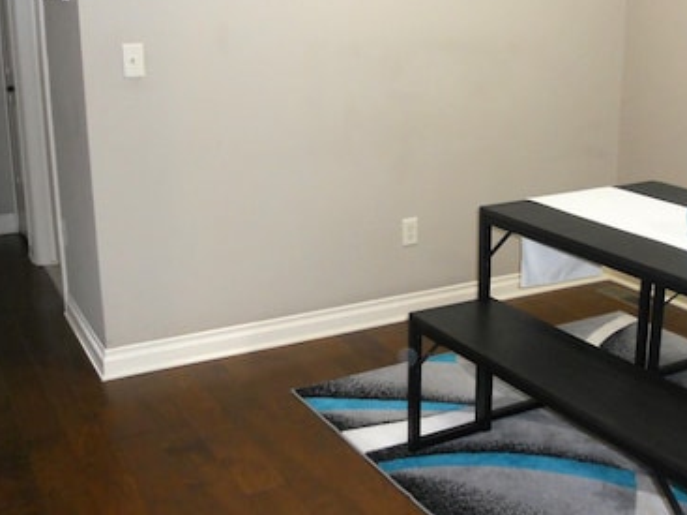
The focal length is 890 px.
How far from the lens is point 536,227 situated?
2.53 metres

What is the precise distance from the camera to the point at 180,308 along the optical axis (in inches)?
133

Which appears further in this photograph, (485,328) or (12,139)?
(12,139)

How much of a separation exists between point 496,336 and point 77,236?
1800 mm

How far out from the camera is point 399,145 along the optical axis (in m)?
3.61

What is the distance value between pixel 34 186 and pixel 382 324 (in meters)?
1.93

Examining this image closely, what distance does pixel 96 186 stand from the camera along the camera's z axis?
10.3ft

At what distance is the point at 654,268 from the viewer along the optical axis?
84.8 inches

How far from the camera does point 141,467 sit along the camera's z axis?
272 centimetres

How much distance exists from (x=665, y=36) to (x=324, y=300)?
6.09 feet

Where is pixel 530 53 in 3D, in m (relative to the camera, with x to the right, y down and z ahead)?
(0.81, -0.89, 3.77)

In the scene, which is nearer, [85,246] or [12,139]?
[85,246]

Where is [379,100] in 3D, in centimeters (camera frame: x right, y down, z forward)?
(14, -63, 351)

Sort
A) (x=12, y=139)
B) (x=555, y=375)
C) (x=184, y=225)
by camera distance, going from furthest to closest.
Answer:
1. (x=12, y=139)
2. (x=184, y=225)
3. (x=555, y=375)

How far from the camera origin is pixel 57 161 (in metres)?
3.71

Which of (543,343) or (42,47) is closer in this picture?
(543,343)

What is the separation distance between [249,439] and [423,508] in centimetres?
67

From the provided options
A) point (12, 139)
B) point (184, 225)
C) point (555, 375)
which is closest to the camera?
point (555, 375)

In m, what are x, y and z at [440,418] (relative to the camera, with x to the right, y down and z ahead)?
(0.32, 0.52, 2.91)

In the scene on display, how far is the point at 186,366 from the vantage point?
340 centimetres

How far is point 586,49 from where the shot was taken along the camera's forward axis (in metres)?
3.90

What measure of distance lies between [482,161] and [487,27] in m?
0.57

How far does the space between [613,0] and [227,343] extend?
7.45ft
